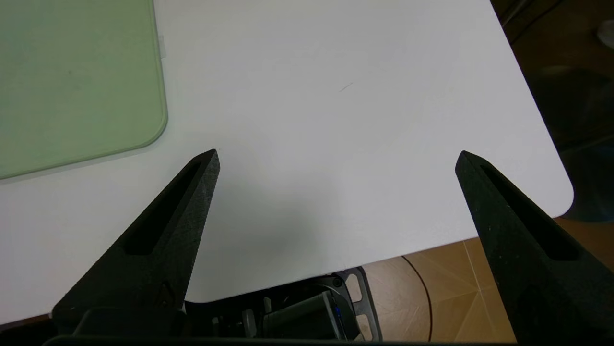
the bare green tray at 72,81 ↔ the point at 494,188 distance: 43.5 cm
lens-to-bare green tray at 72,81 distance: 35.6 cm
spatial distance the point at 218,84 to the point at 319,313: 26.4 cm
